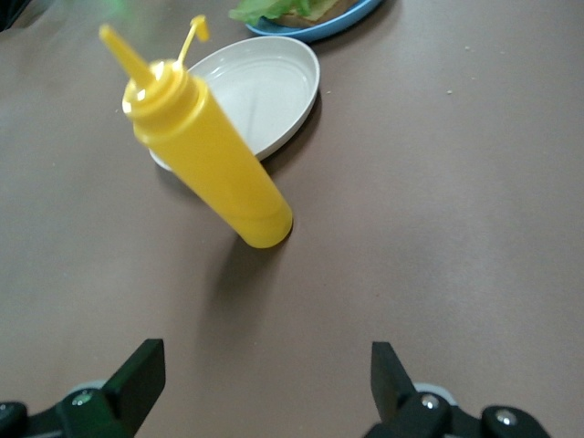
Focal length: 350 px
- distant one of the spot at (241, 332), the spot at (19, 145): The spot at (19, 145)
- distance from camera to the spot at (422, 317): 21.9 cm
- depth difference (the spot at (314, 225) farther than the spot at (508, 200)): 4.1 cm
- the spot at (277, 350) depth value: 23.6 cm
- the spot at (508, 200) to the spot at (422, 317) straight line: 10.1 cm
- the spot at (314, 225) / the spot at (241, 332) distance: 9.7 cm
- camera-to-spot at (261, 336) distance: 24.6 cm
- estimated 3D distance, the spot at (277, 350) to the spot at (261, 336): 1.7 cm
